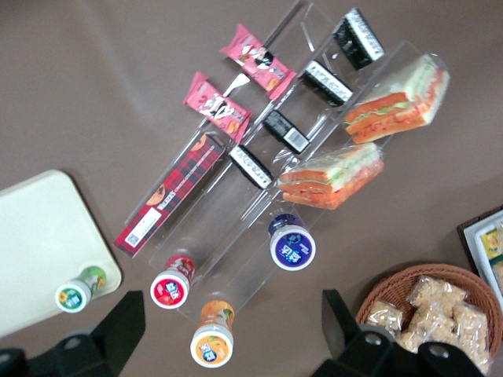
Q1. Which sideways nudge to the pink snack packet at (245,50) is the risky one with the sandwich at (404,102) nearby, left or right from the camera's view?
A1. right

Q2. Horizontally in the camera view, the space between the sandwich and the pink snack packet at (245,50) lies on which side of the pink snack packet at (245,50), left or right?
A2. right

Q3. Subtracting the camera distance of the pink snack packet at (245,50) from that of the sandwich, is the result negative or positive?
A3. negative

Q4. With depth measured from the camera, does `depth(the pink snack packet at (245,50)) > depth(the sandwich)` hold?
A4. yes

